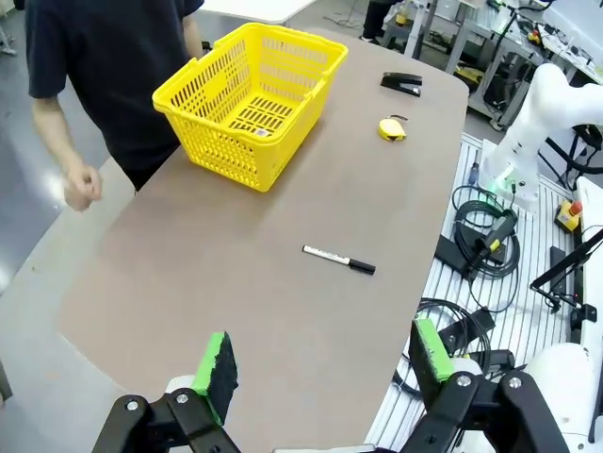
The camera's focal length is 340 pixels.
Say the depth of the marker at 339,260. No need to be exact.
0.61 m
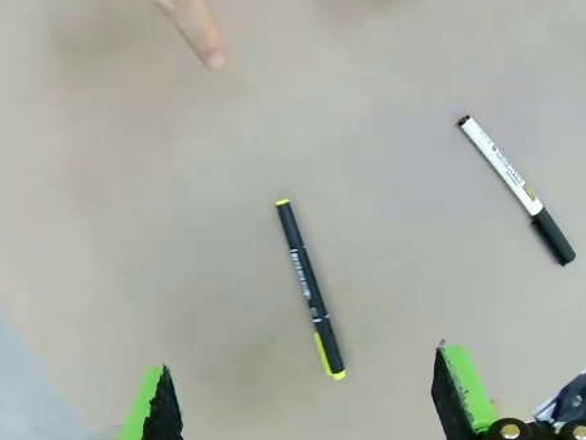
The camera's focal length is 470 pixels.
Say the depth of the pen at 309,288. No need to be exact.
0.32 m
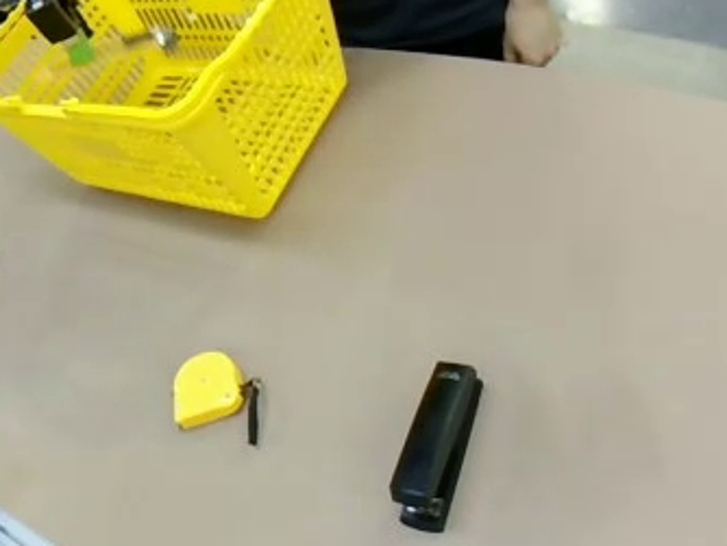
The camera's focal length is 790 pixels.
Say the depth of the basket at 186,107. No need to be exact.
0.58 m
